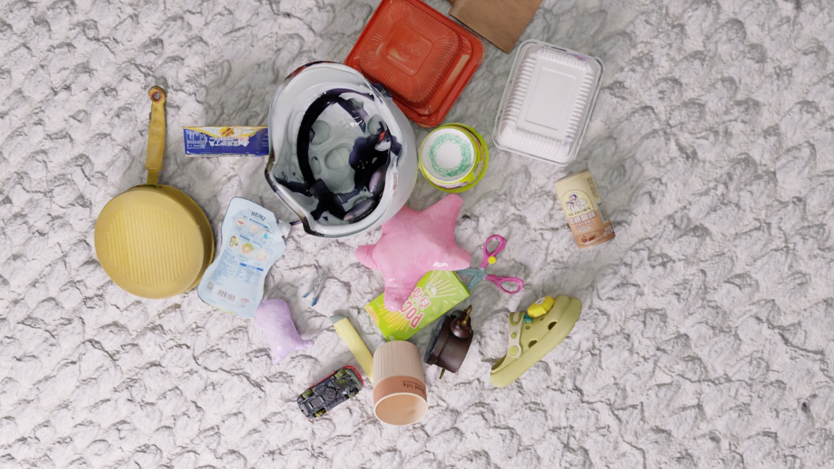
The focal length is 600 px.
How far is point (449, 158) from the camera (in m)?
0.84
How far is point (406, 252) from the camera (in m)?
0.89
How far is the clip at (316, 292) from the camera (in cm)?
99.6
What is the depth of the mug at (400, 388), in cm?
94.7
